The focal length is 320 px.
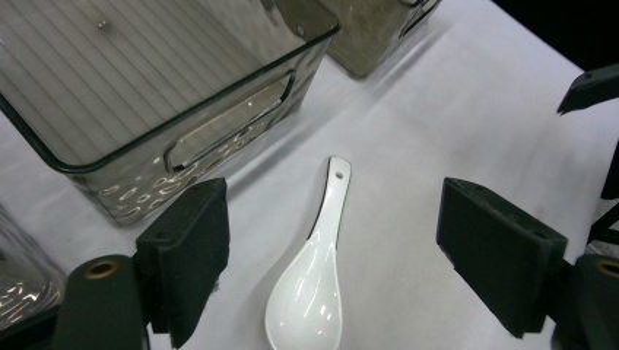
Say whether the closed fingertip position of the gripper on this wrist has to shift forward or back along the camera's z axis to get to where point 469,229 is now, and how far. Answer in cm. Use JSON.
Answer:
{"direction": "back", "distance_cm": 2.9}

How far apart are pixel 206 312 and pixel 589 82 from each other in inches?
9.47

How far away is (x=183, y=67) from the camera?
224mm

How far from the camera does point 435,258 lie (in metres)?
0.22

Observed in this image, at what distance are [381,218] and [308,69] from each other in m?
0.11

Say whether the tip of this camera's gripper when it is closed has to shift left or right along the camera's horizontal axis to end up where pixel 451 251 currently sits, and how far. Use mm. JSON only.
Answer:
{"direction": "right", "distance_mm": 32}

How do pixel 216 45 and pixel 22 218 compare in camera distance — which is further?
pixel 216 45

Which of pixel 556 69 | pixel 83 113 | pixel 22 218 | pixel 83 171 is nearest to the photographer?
pixel 83 171

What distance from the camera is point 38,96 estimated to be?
186mm

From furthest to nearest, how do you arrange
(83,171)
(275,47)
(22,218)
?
(275,47)
(22,218)
(83,171)

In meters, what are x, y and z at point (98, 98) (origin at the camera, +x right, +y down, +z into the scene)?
(-0.131, -0.048, 0.196)

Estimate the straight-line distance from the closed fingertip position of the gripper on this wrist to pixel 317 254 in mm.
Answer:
85

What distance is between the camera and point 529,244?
66mm

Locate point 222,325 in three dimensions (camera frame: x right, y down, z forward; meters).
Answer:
(-0.046, 0.079, 0.166)

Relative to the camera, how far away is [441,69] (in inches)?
12.44

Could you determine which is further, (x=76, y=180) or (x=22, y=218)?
(x=22, y=218)

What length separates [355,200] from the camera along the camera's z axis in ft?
0.73

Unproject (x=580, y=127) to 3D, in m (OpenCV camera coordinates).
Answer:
(0.298, -0.053, 0.346)

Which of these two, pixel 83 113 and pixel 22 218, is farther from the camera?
pixel 83 113

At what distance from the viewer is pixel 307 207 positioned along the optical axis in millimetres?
209

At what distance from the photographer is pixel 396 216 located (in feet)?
0.74

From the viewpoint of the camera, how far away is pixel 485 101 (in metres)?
0.32

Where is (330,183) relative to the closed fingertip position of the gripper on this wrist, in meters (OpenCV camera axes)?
(0.005, -0.002, 0.099)

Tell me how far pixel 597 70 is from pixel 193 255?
0.23 meters

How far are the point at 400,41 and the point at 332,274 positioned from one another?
0.703ft

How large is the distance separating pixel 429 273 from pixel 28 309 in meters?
0.22

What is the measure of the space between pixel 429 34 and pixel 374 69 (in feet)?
0.36
